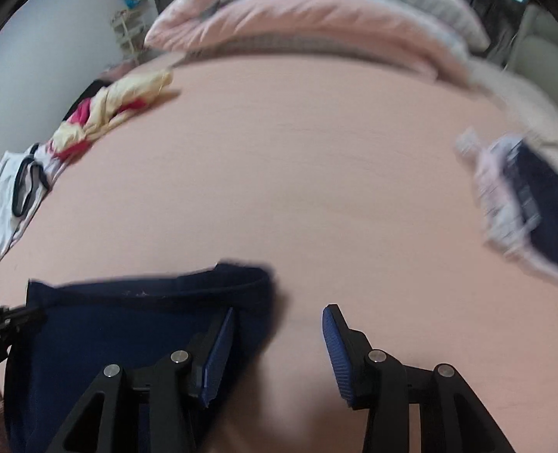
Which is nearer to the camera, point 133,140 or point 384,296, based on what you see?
point 384,296

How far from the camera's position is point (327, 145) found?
0.756 feet

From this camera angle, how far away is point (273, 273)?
154 mm

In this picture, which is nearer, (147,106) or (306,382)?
(306,382)

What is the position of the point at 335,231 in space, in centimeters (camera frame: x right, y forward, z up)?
(4.0, 16.7, -0.3)

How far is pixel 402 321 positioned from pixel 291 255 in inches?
3.36

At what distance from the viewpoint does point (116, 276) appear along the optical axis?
0.545ft

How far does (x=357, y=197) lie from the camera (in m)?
0.184

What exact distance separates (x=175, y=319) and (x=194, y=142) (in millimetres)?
217

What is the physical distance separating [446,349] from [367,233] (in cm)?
9.9

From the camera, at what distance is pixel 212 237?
0.581 feet

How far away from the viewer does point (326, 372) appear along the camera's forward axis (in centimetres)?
11.2

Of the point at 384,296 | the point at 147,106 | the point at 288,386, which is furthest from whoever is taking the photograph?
the point at 147,106

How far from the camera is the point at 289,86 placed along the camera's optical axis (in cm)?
34.4

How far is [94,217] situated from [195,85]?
0.365 m

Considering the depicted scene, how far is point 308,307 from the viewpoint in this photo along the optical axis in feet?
0.448

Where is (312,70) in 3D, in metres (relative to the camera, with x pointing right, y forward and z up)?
(0.063, 0.393, 0.310)

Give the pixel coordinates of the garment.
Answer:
(127,327)
